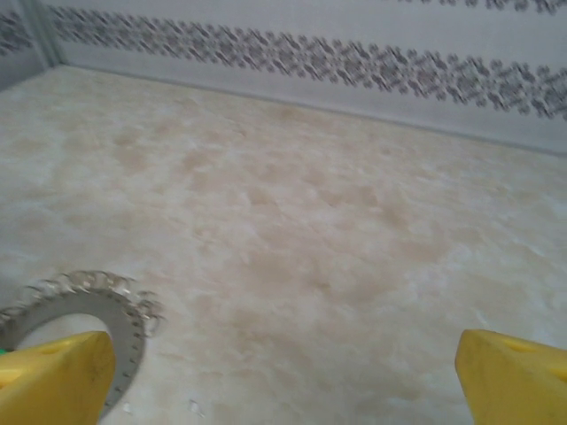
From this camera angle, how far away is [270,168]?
0.481 m

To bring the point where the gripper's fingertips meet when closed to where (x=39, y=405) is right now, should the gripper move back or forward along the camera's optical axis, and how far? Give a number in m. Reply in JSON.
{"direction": "back", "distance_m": 0.026}

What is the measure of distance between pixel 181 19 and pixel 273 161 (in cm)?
36.4

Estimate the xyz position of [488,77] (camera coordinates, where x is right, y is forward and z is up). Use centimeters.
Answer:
(30.3, 50.9, 20.5)

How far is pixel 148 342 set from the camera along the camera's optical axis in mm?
300

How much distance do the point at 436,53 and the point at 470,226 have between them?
28.1 centimetres

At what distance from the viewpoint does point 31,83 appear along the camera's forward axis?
0.699 m

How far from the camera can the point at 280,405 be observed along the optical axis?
26.3cm

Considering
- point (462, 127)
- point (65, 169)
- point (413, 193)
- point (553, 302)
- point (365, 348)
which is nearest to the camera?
point (365, 348)

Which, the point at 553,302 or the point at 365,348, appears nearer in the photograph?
the point at 365,348

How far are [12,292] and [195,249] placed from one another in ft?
0.584

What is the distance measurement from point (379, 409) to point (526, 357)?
22.1 centimetres

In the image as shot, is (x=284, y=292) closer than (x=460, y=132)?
Yes

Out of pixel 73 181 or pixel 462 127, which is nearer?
pixel 73 181

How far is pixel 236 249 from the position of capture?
37.6 cm

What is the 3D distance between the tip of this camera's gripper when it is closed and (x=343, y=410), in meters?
0.205

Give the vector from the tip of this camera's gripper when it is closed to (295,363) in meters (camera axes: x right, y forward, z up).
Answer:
(0.009, 0.193, -0.086)

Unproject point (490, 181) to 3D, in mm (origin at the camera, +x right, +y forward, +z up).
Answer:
(274, 458, 46)

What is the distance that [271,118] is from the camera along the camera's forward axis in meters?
0.583

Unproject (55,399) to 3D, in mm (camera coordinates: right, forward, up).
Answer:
(-48, 72, -38)

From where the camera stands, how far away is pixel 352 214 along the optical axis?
41.4 centimetres

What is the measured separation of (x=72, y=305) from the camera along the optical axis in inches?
12.83

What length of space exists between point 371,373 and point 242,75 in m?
0.567

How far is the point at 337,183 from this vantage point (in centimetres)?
45.6

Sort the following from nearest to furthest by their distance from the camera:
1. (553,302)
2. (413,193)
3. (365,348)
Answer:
(365,348)
(553,302)
(413,193)

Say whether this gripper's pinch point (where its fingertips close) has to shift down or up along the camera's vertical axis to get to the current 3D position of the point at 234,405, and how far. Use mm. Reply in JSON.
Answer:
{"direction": "down", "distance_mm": 108}

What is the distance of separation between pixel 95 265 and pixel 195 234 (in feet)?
0.350
